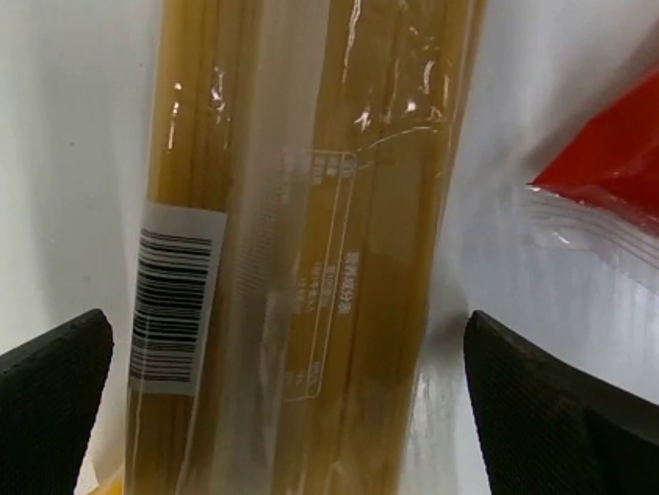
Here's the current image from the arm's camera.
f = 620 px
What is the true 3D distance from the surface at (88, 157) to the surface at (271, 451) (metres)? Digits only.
0.082

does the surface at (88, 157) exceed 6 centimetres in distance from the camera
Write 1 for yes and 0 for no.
1

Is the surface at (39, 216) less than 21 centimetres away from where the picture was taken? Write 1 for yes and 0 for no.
1

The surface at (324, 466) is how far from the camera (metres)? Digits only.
0.136

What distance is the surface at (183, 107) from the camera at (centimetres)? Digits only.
10.6

